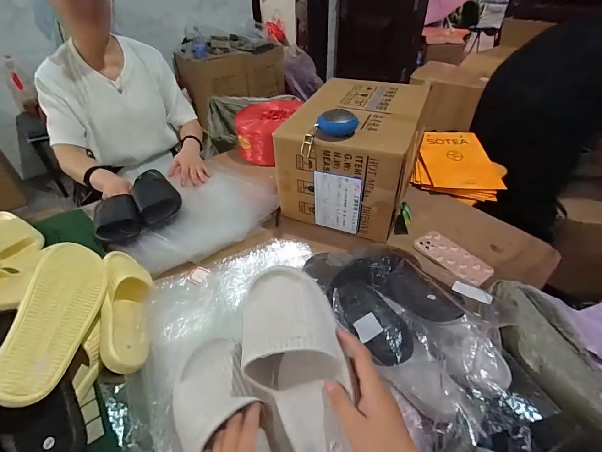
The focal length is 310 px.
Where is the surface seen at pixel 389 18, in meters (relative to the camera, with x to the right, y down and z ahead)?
(0.670, -1.567, 2.325)

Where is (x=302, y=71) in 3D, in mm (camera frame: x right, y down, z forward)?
(12, -1146, 2280)

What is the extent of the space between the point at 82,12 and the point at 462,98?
165.2cm

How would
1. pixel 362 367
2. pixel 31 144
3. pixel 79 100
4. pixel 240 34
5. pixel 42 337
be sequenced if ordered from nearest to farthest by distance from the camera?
pixel 362 367, pixel 42 337, pixel 79 100, pixel 31 144, pixel 240 34

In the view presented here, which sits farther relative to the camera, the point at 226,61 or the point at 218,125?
the point at 226,61

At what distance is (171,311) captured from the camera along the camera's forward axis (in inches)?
21.20

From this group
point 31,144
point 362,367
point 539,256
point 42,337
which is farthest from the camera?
point 31,144

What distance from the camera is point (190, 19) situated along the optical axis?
6.722 ft

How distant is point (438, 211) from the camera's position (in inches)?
33.10

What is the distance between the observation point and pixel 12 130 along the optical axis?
6.006ft

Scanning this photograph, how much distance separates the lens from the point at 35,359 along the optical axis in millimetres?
417

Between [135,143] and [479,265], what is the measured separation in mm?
1054

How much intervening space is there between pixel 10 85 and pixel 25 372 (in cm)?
206.7

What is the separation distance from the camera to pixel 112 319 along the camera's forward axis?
519mm

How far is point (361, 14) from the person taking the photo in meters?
2.414

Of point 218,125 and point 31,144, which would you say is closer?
point 218,125

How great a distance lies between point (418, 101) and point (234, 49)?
178.0 cm

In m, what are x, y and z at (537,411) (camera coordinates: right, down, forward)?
(0.330, 0.260, 0.430)

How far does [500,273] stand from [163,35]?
2335mm

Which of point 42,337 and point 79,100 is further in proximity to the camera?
point 79,100

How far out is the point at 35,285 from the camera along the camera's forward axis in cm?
46.0

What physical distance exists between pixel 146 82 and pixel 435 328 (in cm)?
108.3

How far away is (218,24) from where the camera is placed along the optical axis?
85.11 inches
